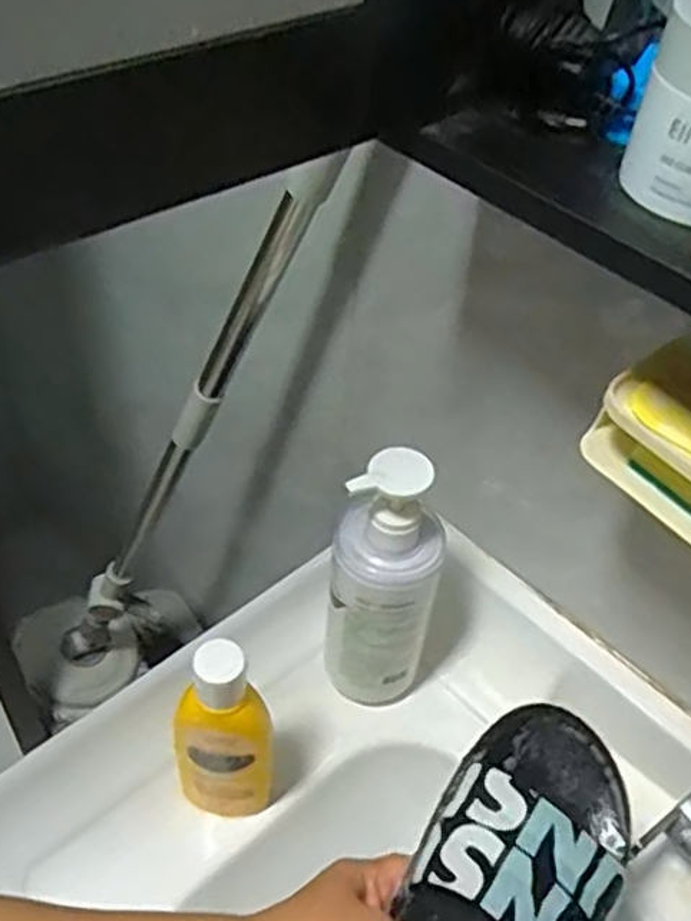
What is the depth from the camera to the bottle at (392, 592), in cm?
63.5
